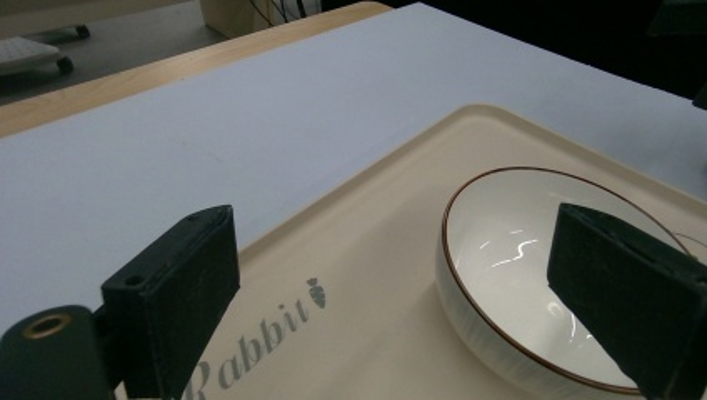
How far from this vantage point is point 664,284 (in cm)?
6.4

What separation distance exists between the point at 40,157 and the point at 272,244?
20.5 cm

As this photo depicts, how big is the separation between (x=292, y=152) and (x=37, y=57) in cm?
159.0

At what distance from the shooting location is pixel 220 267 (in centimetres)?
8.3

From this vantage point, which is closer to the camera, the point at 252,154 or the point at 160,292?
the point at 160,292

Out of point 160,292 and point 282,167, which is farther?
point 282,167

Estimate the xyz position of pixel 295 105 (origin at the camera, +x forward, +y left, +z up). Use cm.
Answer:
(34.6, 5.5, 9.0)

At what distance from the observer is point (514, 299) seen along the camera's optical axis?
0.212 meters

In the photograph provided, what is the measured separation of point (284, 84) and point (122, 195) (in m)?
0.190

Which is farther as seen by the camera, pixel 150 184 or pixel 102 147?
pixel 102 147

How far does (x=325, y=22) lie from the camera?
1.754 feet

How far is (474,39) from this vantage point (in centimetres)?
48.2

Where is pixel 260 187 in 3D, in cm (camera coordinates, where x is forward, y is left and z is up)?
(26.8, 6.9, 1.0)

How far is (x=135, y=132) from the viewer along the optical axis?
30.3cm

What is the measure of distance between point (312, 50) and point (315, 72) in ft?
0.180

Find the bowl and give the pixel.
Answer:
(542,292)

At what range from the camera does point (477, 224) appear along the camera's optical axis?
0.206 m

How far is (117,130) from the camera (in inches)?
11.96
